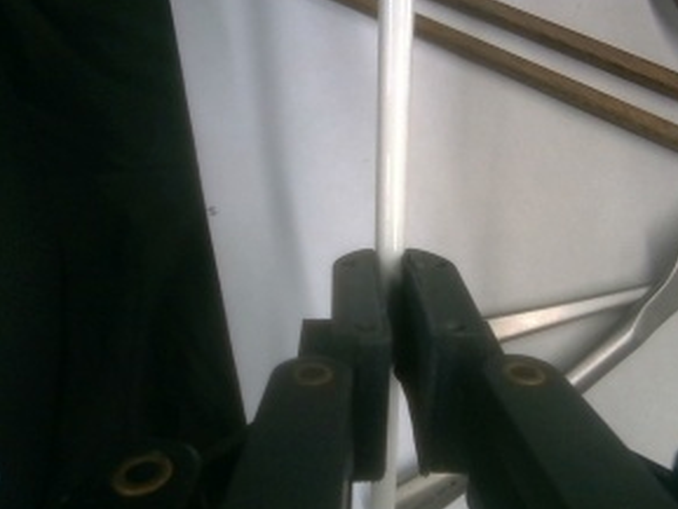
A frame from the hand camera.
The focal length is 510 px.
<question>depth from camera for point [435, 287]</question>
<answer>about 8.4 centimeters</answer>
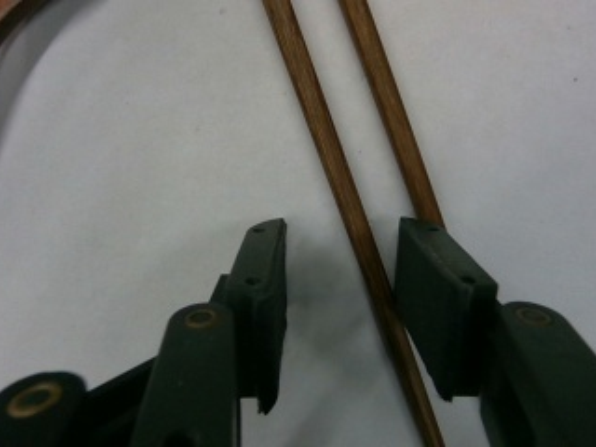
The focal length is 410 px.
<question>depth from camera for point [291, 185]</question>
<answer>about 11.0 centimeters</answer>
